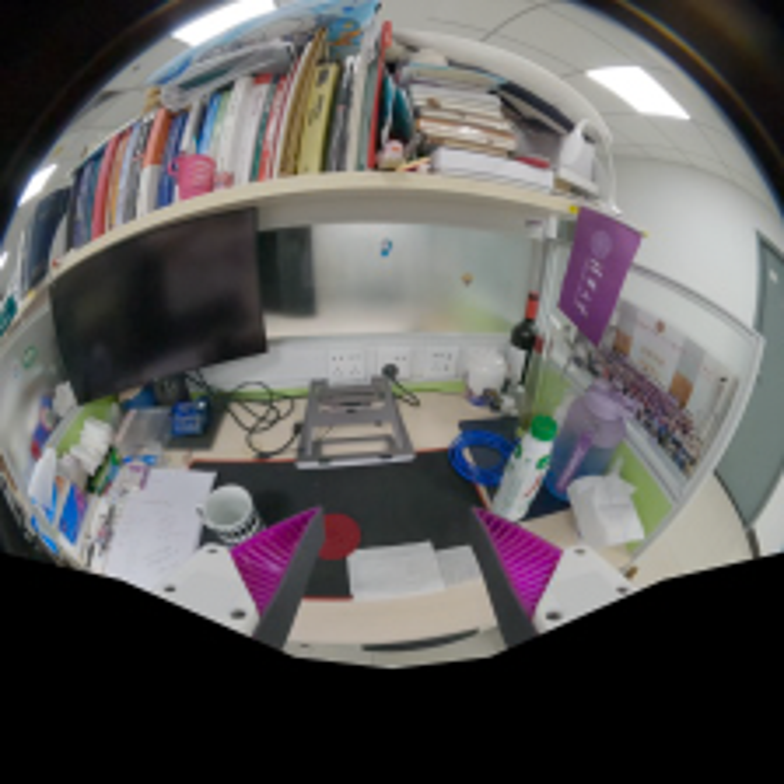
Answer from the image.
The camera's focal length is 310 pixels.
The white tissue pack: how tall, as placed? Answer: It's 112 mm tall.
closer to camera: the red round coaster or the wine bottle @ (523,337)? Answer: The red round coaster is in front.
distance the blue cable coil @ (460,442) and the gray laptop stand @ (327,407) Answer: I get 299 mm.
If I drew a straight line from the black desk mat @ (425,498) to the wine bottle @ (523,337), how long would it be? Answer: My estimate is 443 mm.
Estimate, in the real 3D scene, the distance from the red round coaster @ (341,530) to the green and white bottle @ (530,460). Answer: Somewhere around 310 mm.
